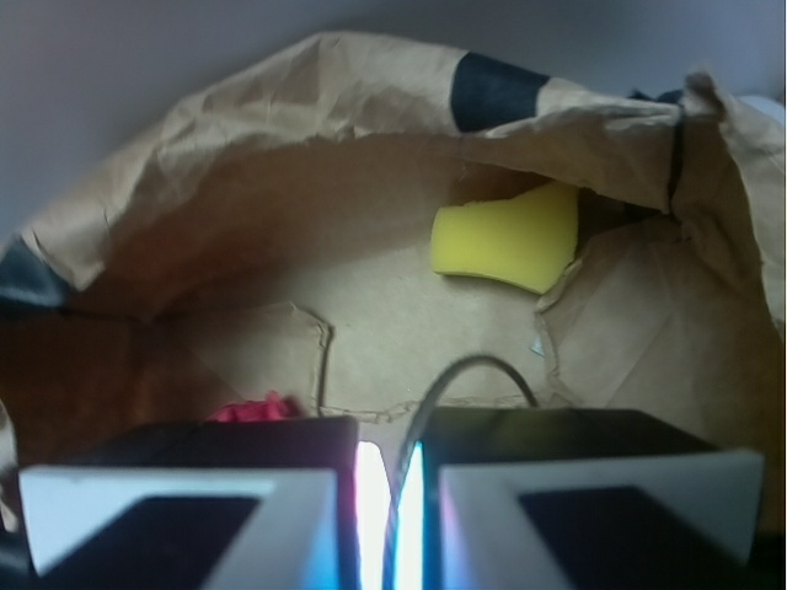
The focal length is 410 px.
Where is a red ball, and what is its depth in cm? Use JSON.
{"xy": [258, 407], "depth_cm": 16.1}
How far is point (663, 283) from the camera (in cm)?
15.3
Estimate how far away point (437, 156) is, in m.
0.160
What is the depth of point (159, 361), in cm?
20.9
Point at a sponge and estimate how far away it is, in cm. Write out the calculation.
Pixel: (507, 236)
Endpoints: (436, 214), (577, 244)
Apparent size = sqrt((577 - 436)^2 + (244 - 214)^2) = 144 px
Real size: about 5.2 cm
Distance = focal length * real size / apparent size = 410 * 5.2 / 144 = 14.8 cm
